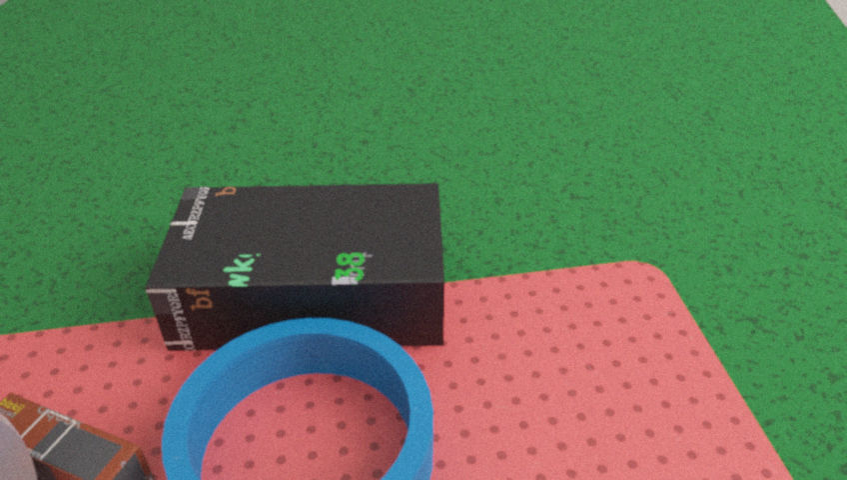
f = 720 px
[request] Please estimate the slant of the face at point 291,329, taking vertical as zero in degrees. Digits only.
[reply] 89
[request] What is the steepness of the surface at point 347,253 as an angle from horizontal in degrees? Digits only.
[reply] 0
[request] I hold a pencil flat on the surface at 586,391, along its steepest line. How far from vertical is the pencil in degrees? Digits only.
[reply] 90
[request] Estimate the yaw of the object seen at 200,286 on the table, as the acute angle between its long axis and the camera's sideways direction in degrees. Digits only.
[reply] 1
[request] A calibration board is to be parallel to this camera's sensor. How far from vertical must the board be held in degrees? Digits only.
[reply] 40
